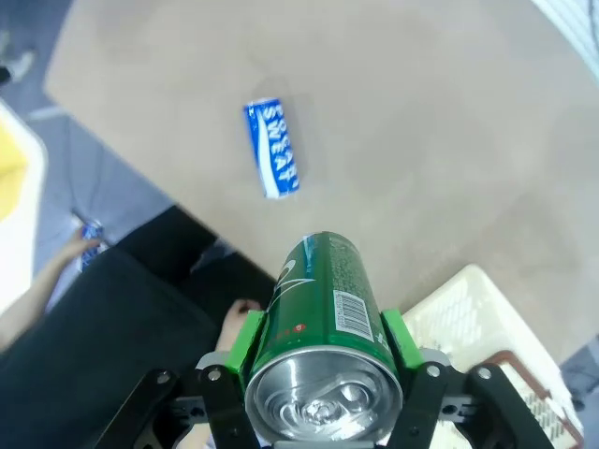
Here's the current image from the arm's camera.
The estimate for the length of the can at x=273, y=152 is 13.0cm.
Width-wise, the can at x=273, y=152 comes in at 4.8cm.
